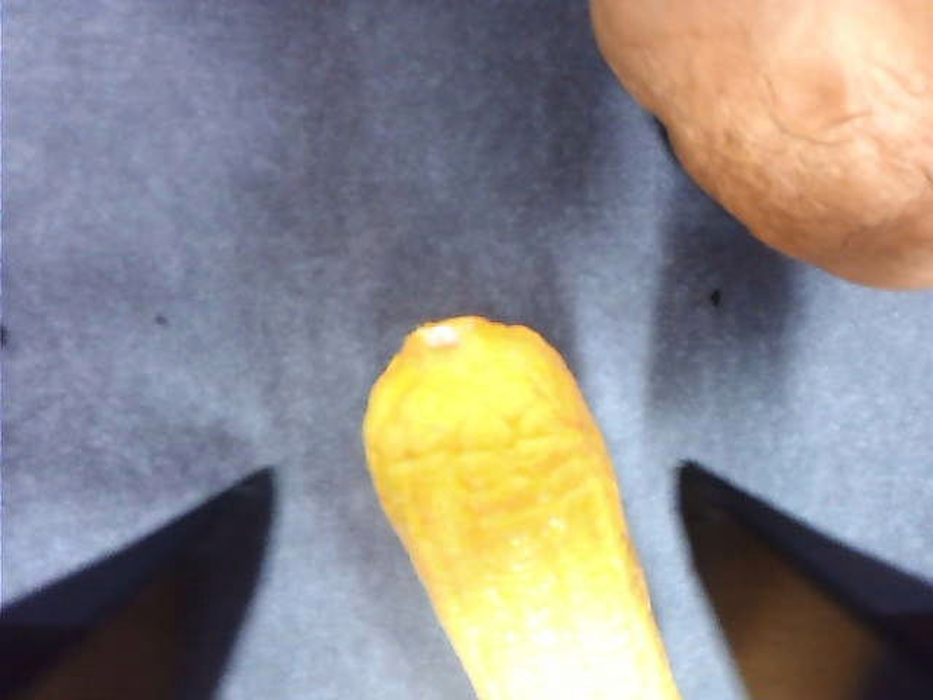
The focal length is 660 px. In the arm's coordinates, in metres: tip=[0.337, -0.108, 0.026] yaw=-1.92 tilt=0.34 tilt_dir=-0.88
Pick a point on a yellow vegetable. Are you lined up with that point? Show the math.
Yellow vegetable: at (510, 512)
Where the gripper would land: (477, 485)
Gap right in the picture: about 0.001 m
Gap up in the picture: about 0.003 m
Picture right, in the arm's axes = (cos(yaw), sin(yaw)) = (cos(-1.92), sin(-1.92)) = (-0.342, -0.940)
Picture up, in the arm's axes = (-sin(yaw), cos(yaw)) = (0.940, -0.342)
Move = gap right * picture right + gap up * picture up = 0.001 * (-0.342, -0.940) + 0.003 * (0.940, -0.342) = (0.002, -0.002) m
New position = tip + move = (0.337, -0.108) + (0.002, -0.002) = (0.339, -0.110) m
Length of the move = sqrt(0.002^2 + (-0.002)^2) = 0.003 m
Lined up (within 0.02 m)? 0.003 < 0.02, so yes
